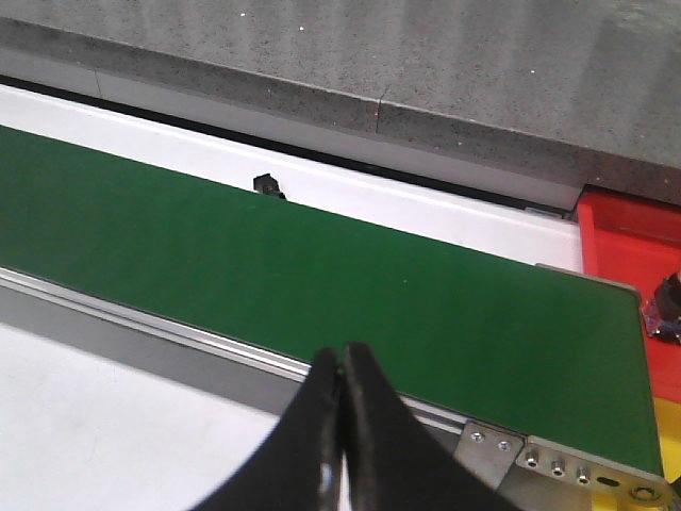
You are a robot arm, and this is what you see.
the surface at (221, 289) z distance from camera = 36.2 cm
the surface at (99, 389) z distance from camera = 37.5 cm
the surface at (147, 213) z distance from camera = 41.6 cm
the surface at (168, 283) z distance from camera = 36.1 cm
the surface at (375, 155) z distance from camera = 59.8 cm
